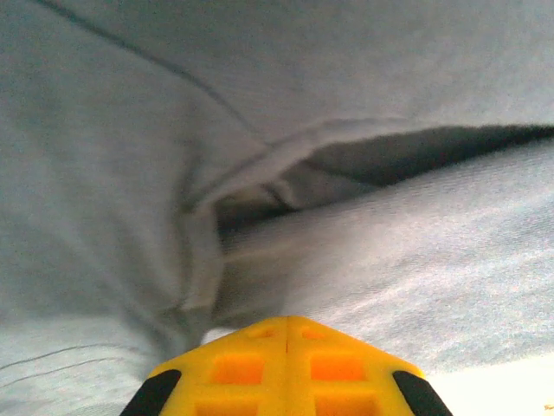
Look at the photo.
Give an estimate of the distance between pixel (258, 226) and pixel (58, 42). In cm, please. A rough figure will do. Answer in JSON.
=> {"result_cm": 5}
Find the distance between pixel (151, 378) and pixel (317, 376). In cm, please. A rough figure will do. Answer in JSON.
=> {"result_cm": 3}
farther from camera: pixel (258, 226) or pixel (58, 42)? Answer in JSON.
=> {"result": "pixel (258, 226)"}
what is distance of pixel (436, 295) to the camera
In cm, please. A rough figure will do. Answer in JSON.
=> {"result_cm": 12}
